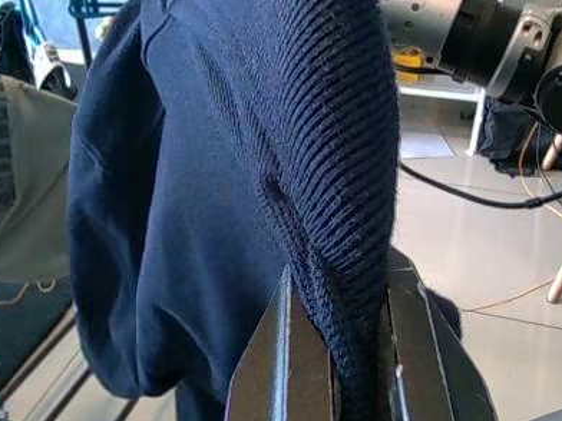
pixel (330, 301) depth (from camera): 2.9 in
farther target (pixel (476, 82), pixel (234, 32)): pixel (476, 82)
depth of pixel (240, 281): 5.8 in
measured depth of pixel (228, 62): 4.0 in
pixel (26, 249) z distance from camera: 23.7 in
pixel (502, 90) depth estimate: 14.7 in
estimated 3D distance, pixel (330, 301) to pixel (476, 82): 13.6 in
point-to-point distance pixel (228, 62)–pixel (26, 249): 22.1 in
